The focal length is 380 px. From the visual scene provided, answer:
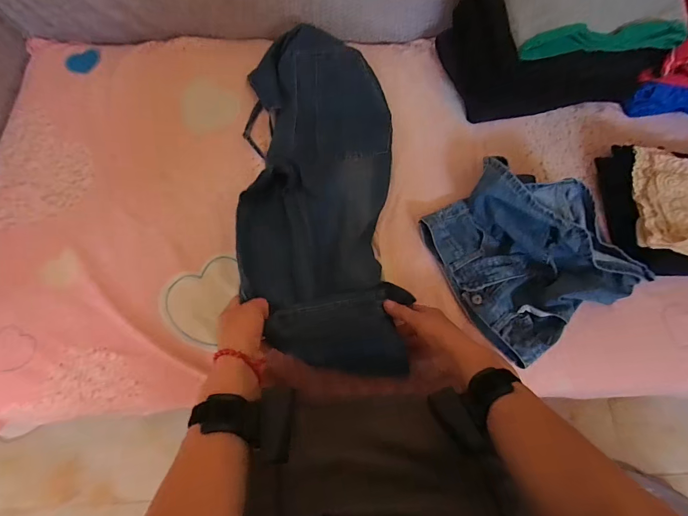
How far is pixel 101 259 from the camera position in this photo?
0.660 meters

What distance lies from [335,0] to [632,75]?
622mm

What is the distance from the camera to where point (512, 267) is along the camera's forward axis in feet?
2.115

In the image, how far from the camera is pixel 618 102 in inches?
31.58

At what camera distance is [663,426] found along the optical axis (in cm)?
85.6

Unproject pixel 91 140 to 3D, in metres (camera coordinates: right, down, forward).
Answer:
(-0.488, -0.228, 0.729)

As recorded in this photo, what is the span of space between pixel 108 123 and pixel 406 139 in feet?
1.936

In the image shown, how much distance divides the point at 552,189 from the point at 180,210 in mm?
666

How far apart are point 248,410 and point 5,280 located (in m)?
0.563

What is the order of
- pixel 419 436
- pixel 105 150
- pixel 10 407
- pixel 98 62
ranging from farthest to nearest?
pixel 98 62
pixel 105 150
pixel 10 407
pixel 419 436

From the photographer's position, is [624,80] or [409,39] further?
[409,39]

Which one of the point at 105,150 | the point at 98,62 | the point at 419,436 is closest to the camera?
the point at 419,436

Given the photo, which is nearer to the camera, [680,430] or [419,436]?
[419,436]

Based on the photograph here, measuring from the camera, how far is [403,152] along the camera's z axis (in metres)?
0.739

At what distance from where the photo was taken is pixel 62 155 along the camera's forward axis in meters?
0.720

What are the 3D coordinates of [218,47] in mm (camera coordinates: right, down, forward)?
(-279, -468, 835)

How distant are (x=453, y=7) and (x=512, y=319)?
2.221ft

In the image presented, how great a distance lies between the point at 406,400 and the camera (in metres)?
0.486

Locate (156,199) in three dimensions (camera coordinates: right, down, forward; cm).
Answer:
(-35.2, -10.9, 70.7)

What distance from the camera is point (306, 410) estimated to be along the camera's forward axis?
50.6 centimetres

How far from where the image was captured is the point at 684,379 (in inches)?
24.95

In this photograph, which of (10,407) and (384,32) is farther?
(384,32)

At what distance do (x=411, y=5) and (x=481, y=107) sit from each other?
30.2 cm
